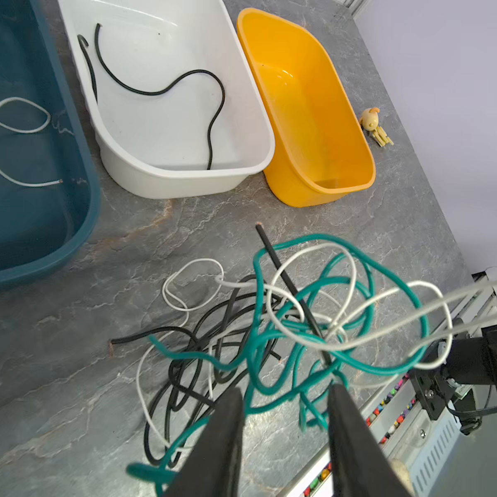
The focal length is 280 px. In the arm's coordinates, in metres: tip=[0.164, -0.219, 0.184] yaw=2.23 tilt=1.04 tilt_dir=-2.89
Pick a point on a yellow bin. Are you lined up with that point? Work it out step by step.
Yellow bin: pixel (307, 189)
Spot straight below the gripper: (154, 397)
Offset right in the picture ≈ 0.114 m
Offset up in the picture ≈ 0.195 m
Picture right, in the arm's axes = (cos(yaw), sin(yaw)) = (cos(2.23), sin(2.23)) = (-0.612, 0.790)
Picture up, in the arm's axes = (-sin(yaw), cos(yaw)) = (-0.790, -0.612)
Move = offset right × picture right + offset up × picture up = 0.114 × (-0.612, 0.790) + 0.195 × (-0.790, -0.612) = (-0.224, -0.029) m
New position = tip + move = (0.164, -0.219) + (-0.224, -0.029) = (-0.060, -0.248) m
Distance to move = √((-0.224)² + (-0.029)²) = 0.226 m
Lined up (within 0.02 m)? 0.226 ≥ 0.02, so no
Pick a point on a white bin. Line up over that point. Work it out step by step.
White bin: pixel (178, 180)
Spot straight below the gripper: (154, 397)
Offset right in the picture ≈ -0.023 m (measured parallel to the ground, though from here the point appears right of the landing spot)
Offset up in the picture ≈ 0.147 m
Picture right, in the arm's axes = (cos(yaw), sin(yaw)) = (cos(2.23), sin(2.23)) = (-0.612, 0.790)
Picture up, in the arm's axes = (-sin(yaw), cos(yaw)) = (-0.790, -0.612)
Move = offset right × picture right + offset up × picture up = -0.023 × (-0.612, 0.790) + 0.147 × (-0.790, -0.612) = (-0.102, -0.108) m
New position = tip + move = (0.164, -0.219) + (-0.102, -0.108) = (0.062, -0.327) m
Distance to move = √((-0.102)² + (-0.108)²) = 0.149 m
Lined up before the move (within 0.02 m)? 0.149 ≥ 0.02, so no
